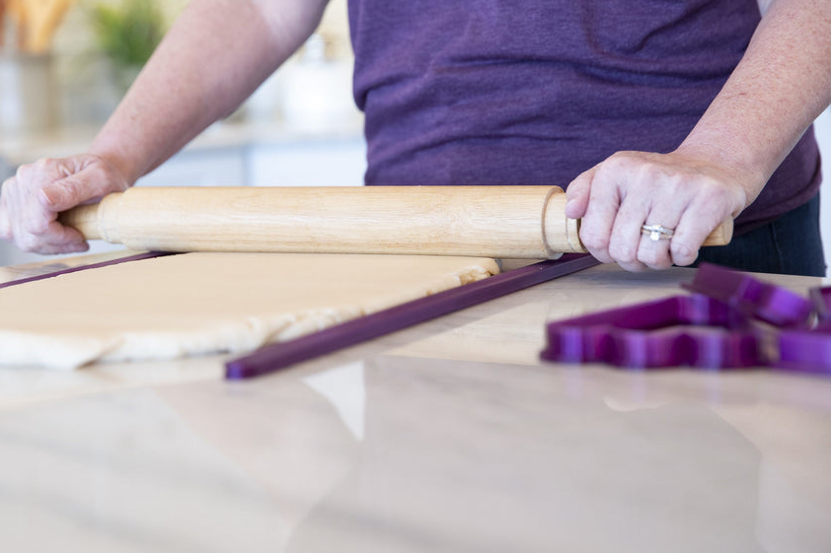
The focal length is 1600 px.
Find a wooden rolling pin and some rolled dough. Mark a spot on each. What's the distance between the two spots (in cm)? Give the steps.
Wooden rolling pin: pixel (342, 221), depth ≈ 105.4 cm
Rolled dough: pixel (180, 305), depth ≈ 89.2 cm
Offset in the image plane ≈ 10.6 cm
Depth offset = 105.4 − 89.2 = 16.2 cm
Total distance = √(offset in the image plane² + depth offset²) = √(10.6² + 16.2²) = 19.4 cm
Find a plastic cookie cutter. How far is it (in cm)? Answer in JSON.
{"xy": [659, 335], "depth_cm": 79.5}
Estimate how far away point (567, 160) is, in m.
1.21
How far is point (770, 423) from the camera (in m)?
0.72
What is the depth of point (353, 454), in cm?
69.9
